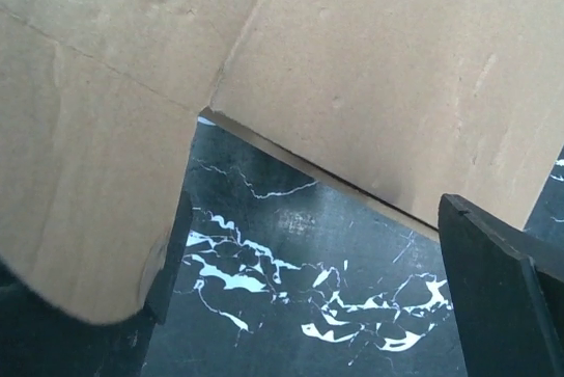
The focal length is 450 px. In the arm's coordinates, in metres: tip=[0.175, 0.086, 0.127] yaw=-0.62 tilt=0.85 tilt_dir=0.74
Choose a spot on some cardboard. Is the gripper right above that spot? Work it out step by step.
Cardboard: at (387, 28)
Spot straight below the gripper: (270, 171)
Gap right in the image ~ 0.037 m
Gap up in the image ~ 0.065 m
Image right, in the arm's axes = (cos(yaw), sin(yaw)) = (cos(-0.62), sin(-0.62)) = (0.814, -0.581)
Image up, in the arm's axes = (-sin(yaw), cos(yaw)) = (0.581, 0.814)
Move = gap right * image right + gap up * image up = 0.037 * (0.814, -0.581) + 0.065 * (0.581, 0.814) = (0.068, 0.031) m
Goal = tip + move = (0.175, 0.086) + (0.068, 0.031) = (0.243, 0.117) m
Distance to move = sqrt(0.068**2 + 0.031**2) = 0.075 m
Lined up (within 0.02 m)? 0.075 >= 0.02, so no
